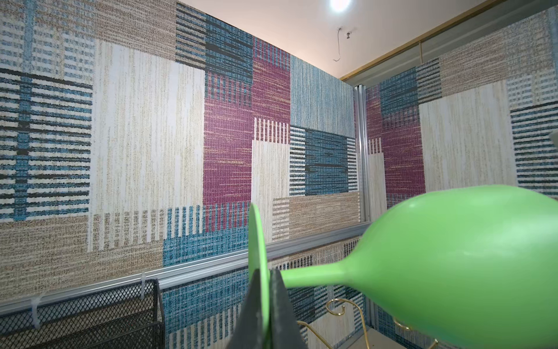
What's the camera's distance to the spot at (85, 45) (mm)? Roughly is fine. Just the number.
348
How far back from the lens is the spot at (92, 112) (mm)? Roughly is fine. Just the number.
350
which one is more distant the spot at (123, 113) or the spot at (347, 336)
spot at (347, 336)
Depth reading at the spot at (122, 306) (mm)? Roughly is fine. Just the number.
335
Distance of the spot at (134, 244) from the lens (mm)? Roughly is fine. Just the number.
382
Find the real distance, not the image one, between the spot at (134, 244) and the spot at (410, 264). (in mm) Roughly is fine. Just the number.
451
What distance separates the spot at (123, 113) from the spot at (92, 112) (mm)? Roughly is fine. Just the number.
45
